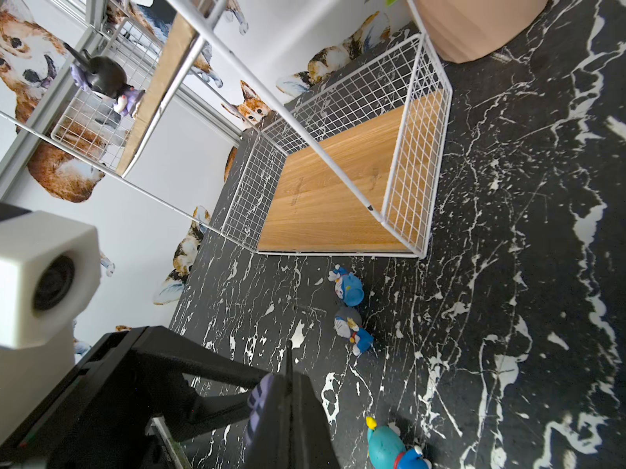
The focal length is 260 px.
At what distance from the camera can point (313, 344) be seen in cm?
32.0

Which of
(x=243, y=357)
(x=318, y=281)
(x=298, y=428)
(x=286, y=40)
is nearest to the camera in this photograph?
(x=298, y=428)

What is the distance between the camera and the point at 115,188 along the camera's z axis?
633 mm

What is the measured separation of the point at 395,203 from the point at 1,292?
0.30 metres

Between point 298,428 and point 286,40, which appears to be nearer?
point 298,428

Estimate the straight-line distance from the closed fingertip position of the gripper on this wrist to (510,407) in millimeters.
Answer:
178

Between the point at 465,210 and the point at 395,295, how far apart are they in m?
0.10

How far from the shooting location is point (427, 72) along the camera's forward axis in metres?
0.29

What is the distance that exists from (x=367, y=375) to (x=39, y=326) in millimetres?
255

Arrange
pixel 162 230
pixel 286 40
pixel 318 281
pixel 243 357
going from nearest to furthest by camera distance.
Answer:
1. pixel 318 281
2. pixel 243 357
3. pixel 286 40
4. pixel 162 230

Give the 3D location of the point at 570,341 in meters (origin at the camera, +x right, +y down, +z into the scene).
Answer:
(0.165, 0.065, 0.182)

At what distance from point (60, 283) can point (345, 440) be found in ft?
0.88

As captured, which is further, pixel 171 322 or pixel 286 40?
pixel 171 322

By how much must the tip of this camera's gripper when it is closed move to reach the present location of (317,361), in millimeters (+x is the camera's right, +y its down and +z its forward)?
(10, 87, 213)

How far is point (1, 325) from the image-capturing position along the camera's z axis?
0.06m

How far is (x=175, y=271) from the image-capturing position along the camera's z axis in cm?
73.0

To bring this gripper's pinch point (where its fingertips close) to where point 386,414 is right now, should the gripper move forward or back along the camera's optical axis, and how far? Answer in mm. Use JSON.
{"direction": "back", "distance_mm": 20}

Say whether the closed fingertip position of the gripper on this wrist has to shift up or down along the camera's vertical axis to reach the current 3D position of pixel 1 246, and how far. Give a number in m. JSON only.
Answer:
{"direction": "up", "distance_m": 0.049}

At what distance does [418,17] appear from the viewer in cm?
26.2

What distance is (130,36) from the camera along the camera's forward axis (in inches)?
24.78

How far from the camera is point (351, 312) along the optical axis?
0.28 metres

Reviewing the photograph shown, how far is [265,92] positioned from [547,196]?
0.23 metres

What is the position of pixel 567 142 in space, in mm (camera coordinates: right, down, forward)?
(202, -68, 227)

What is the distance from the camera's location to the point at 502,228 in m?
0.23

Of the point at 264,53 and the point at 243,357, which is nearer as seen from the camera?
the point at 243,357

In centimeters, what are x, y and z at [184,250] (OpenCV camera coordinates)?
(-38.4, 4.4, 74.8)

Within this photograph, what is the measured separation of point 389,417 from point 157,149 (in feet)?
2.69
